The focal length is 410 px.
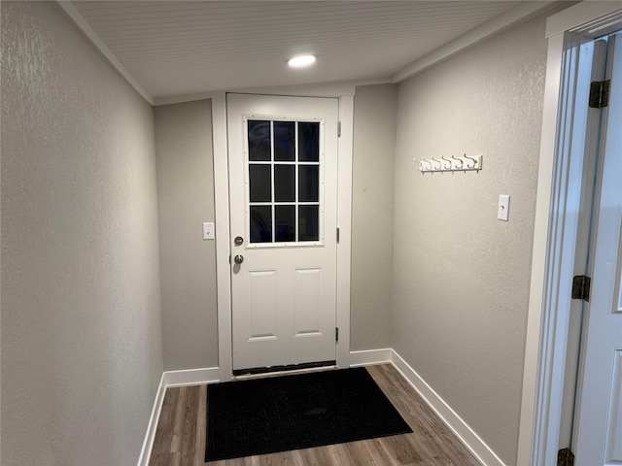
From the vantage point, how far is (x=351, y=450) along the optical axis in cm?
227

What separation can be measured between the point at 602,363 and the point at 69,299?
2045mm

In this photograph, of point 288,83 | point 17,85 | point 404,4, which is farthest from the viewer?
point 288,83

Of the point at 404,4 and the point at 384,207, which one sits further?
the point at 384,207

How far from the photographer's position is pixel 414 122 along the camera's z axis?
277 centimetres

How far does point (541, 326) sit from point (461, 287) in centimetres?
62

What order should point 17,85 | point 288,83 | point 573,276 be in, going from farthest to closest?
point 288,83, point 573,276, point 17,85

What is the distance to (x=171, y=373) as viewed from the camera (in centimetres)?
292

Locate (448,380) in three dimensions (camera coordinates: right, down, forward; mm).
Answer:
(829, 888, 2486)

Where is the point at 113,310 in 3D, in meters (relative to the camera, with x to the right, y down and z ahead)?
(-0.78, 0.30, 1.62)

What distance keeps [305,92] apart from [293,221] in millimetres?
898

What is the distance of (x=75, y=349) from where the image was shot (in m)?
1.20

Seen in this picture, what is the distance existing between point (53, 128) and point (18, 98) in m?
0.20

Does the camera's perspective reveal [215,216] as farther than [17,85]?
Yes

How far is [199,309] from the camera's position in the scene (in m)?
2.90

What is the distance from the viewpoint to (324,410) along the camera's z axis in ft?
8.63

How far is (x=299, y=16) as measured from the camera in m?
1.41

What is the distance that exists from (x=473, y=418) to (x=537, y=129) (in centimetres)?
154

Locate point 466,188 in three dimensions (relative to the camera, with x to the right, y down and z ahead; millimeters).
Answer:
(836, -239, 2225)

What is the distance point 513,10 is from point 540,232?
36.5 inches

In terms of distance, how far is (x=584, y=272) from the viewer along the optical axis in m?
1.71

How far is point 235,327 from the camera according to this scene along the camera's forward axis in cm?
298

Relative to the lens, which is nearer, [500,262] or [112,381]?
[112,381]
